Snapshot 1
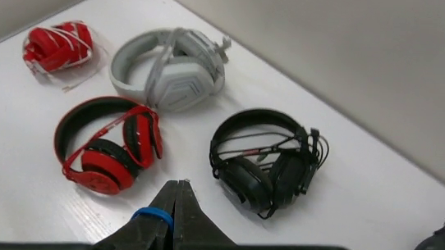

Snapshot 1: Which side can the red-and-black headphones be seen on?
Left.
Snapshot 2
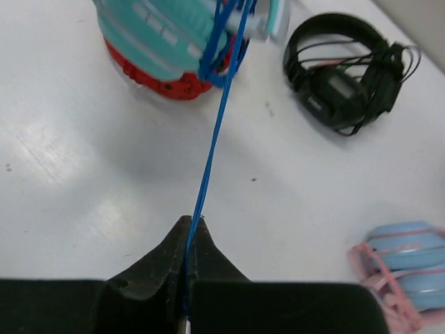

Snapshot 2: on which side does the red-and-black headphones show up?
Right.
